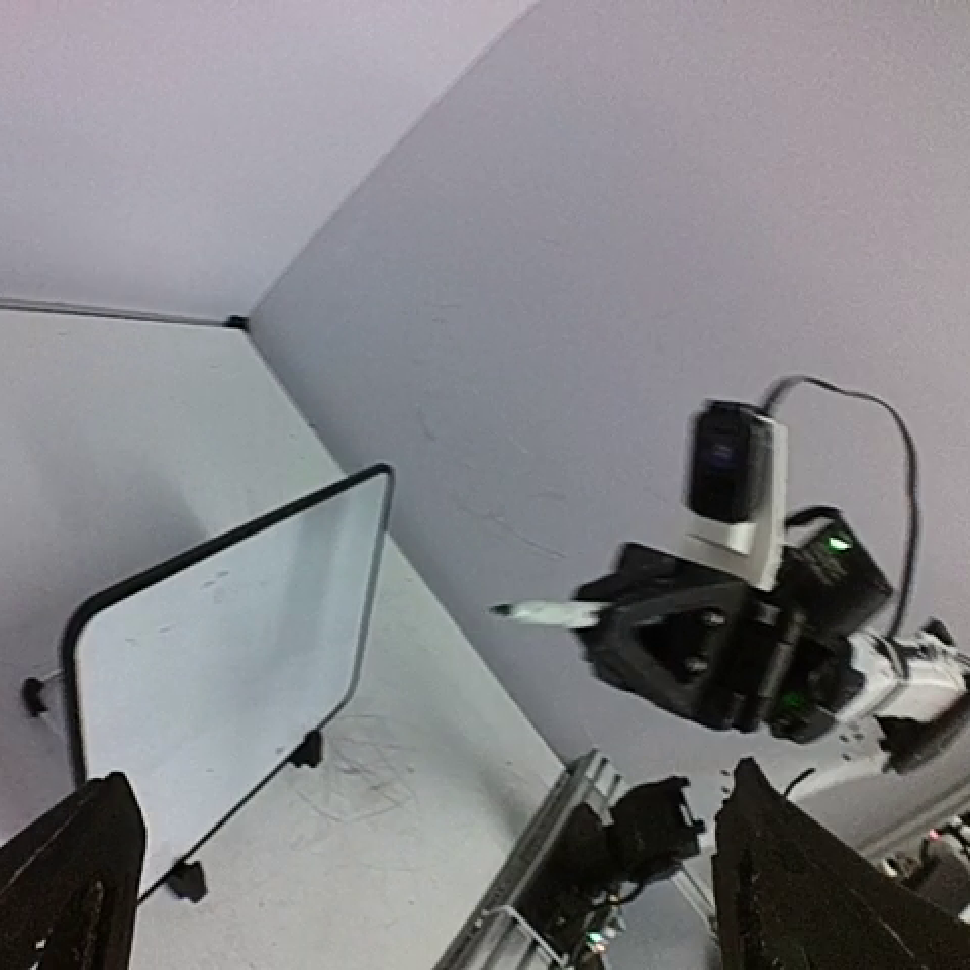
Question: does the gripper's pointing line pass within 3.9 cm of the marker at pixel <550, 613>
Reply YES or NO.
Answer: NO

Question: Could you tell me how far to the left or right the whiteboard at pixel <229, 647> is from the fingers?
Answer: 10.8 cm to the left

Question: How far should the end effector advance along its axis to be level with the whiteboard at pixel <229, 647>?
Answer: ~21.1 cm

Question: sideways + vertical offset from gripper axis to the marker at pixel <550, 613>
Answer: 4.0 cm to the right / 5.5 cm down

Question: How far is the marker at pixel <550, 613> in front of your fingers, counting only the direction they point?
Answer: ~12.4 cm

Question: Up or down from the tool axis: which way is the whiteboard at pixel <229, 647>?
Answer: down

